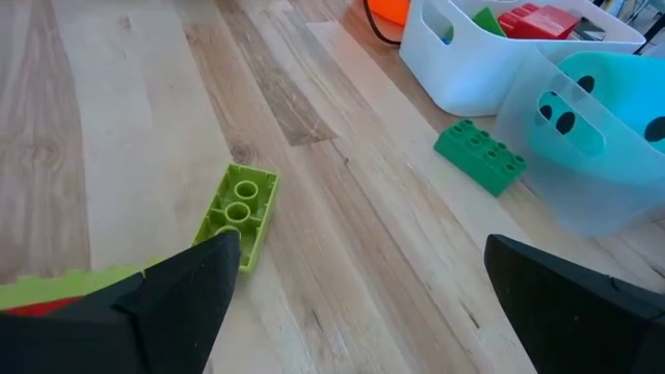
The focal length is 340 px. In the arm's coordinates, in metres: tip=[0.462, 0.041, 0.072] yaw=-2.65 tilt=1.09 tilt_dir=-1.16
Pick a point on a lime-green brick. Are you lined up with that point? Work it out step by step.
Lime-green brick: at (241, 212)
Spot straight below the gripper: (326, 332)
Offset right in the picture ≈ -0.052 m
Offset up in the picture ≈ 0.056 m
Picture right, in the arm's axes = (cos(yaw), sin(yaw)) = (cos(-2.65), sin(-2.65)) = (-0.882, -0.472)
Picture up, in the arm's axes = (-sin(yaw), cos(yaw)) = (0.472, -0.882)
Move = offset right × picture right + offset up × picture up = -0.052 × (-0.882, -0.472) + 0.056 × (0.472, -0.882) = (0.072, -0.025) m
Goal = tip + move = (0.462, 0.041) + (0.072, -0.025) = (0.534, 0.016) m
Length of the move = √(0.072² + (-0.025)²) = 0.076 m
Lined up (within 0.02 m)? 0.076 ≥ 0.02, so no
